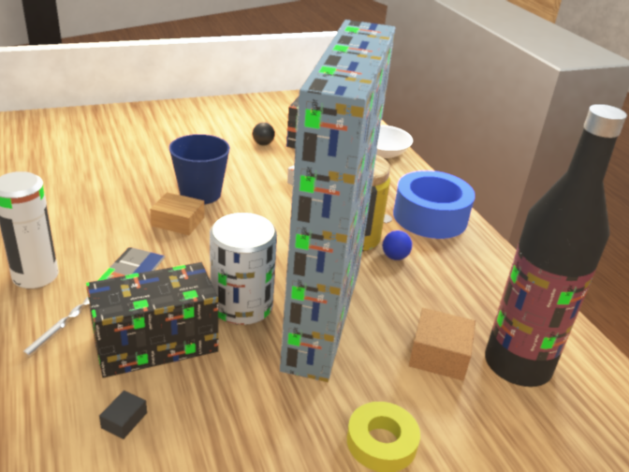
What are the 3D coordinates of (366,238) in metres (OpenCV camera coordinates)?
(0.069, 0.003, 0.873)

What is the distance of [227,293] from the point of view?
725mm

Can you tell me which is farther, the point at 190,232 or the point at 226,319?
the point at 190,232

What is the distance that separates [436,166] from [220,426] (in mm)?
1627

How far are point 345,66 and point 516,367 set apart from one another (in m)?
0.365

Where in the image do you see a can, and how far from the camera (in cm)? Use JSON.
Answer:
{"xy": [25, 228], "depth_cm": 72.4}

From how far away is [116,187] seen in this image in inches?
38.50

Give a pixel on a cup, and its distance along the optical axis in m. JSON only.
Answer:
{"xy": [199, 173], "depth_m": 0.917}

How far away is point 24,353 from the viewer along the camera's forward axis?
68.1 cm

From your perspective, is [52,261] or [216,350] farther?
[52,261]

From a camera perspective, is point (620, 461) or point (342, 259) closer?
point (342, 259)

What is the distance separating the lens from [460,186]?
3.161 feet

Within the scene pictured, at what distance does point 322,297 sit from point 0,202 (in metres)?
0.368

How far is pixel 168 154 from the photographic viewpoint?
1.077 meters

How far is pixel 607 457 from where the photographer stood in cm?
64.3

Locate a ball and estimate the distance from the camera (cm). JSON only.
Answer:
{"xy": [263, 133], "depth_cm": 110.0}

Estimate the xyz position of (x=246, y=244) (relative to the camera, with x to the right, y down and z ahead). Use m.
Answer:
(-0.072, 0.009, 0.696)

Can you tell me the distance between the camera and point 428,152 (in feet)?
7.115

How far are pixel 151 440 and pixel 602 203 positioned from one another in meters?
0.470

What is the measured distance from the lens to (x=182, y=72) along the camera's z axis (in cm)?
123.8
